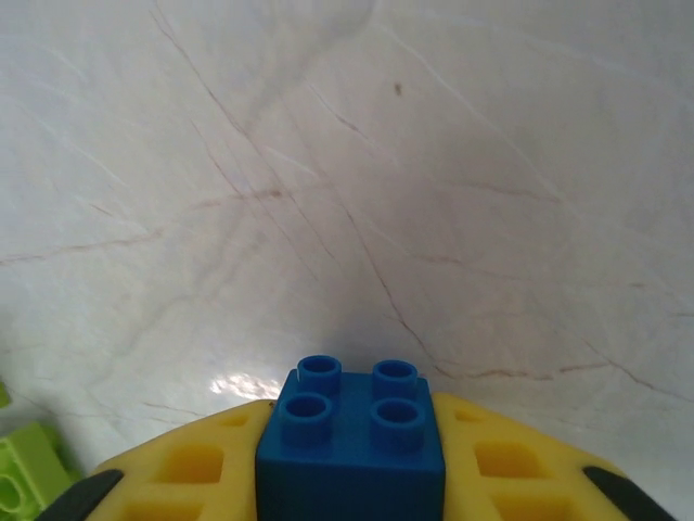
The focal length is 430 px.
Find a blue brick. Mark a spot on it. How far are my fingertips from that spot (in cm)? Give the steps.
Where the fingertips would meet: pixel (348, 422), depth ~ 9.3 cm
Blue brick: pixel (348, 450), depth ~ 7.0 cm
Ahead = object depth - fingertip depth = 7.0 - 9.3 = -2.3 cm
Right of the fingertips ~ 0.0 cm
Down from the fingertips ~ -0.4 cm
Distance = sqrt(ahead**2 + right**2 + down**2) = sqrt((-2.3)**2 + 0.0**2 + (-0.4)**2) = 2.3 cm
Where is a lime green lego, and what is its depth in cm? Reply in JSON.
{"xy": [35, 474], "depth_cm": 12.5}
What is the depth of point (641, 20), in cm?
7.7
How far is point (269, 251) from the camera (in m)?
0.105
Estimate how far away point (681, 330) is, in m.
0.084
